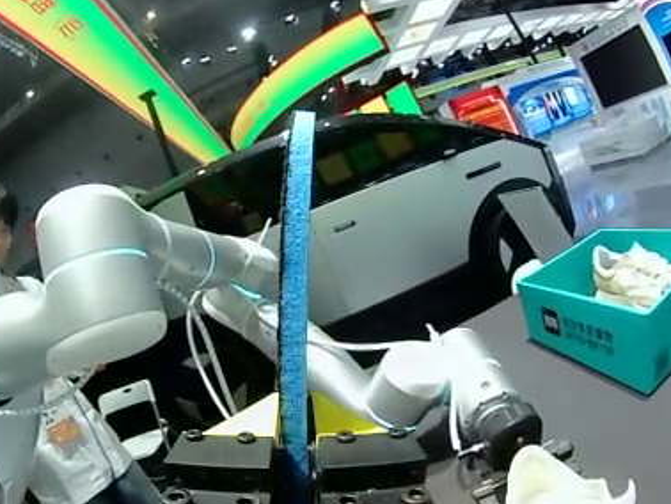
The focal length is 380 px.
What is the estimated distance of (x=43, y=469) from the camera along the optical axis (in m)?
0.64

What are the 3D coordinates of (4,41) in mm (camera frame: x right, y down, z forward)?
(-4322, -2945, 2949)

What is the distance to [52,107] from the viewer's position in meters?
4.69

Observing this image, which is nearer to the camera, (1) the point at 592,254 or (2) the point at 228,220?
(1) the point at 592,254

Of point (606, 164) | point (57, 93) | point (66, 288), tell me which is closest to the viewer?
point (66, 288)

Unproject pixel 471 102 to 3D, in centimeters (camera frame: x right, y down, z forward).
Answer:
(278.1, -298.0, 678.6)

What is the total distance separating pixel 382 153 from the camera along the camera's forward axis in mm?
2699

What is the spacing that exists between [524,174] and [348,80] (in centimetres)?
475.1

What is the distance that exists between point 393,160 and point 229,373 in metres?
1.97

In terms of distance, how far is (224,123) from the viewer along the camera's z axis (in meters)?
6.78

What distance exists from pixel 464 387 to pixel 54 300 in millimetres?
519

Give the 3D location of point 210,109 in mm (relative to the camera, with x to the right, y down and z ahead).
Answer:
(-2397, -2838, 6723)

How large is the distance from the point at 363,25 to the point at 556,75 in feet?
14.04

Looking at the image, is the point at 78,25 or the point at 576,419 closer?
the point at 576,419

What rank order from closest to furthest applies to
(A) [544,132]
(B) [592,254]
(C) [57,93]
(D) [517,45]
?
(B) [592,254], (C) [57,93], (A) [544,132], (D) [517,45]

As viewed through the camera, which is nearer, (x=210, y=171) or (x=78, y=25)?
(x=210, y=171)

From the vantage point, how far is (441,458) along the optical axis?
52.1 cm

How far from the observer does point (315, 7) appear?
245.70 inches

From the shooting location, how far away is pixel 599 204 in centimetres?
465.8

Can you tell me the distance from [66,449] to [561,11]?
1132.2cm

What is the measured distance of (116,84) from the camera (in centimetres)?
490.8

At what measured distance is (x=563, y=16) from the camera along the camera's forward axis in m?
6.99

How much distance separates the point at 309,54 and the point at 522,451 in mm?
6851
